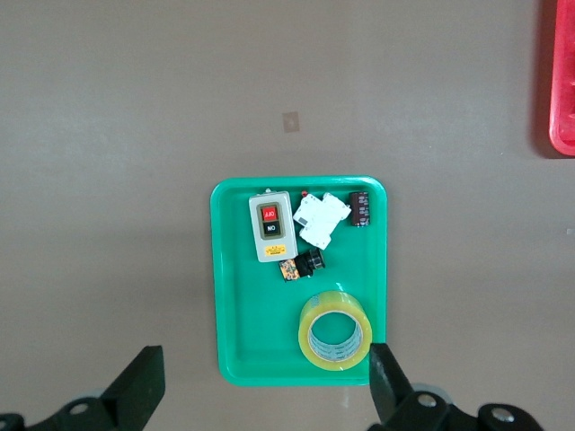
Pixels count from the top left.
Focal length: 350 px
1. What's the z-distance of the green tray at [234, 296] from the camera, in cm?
Approximately 56.6 cm.
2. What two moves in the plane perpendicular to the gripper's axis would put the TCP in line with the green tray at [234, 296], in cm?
8.2 cm to the left, then 9.9 cm down.
